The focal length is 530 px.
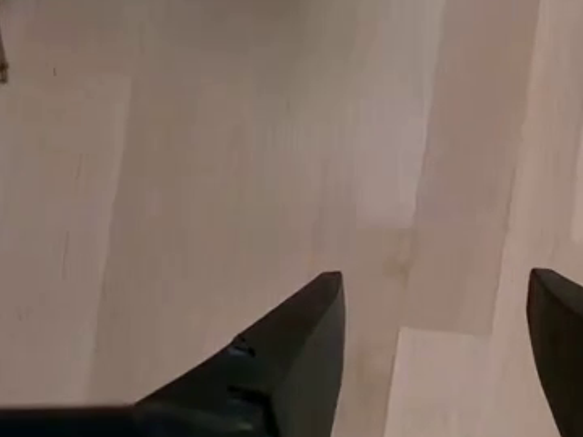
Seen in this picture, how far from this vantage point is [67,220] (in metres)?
0.259

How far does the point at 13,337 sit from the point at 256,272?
111 millimetres

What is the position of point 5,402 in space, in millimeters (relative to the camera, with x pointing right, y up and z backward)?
(-126, -82, -260)

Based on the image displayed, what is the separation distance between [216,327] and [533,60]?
204 millimetres

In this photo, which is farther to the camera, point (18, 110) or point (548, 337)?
point (18, 110)

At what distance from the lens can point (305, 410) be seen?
7.7 centimetres

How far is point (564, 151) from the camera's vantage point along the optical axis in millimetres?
249

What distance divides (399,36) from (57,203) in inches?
6.98

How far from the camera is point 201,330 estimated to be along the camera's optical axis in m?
0.257

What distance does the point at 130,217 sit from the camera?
10.14 inches

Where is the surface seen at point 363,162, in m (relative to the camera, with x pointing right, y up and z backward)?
(0.035, 0.027, -0.253)

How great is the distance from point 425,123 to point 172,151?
12.1 centimetres

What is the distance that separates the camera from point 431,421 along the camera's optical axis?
253mm

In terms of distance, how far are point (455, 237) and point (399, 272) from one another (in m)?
0.033

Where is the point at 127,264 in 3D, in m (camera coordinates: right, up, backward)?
(-0.074, -0.021, -0.258)

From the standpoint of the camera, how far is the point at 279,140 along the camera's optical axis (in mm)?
255

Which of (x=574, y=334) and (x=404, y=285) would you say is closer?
(x=574, y=334)

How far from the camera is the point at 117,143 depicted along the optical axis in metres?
0.258

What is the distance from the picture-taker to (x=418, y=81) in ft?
0.827

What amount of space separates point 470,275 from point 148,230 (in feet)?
0.509

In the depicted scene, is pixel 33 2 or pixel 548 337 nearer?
pixel 548 337
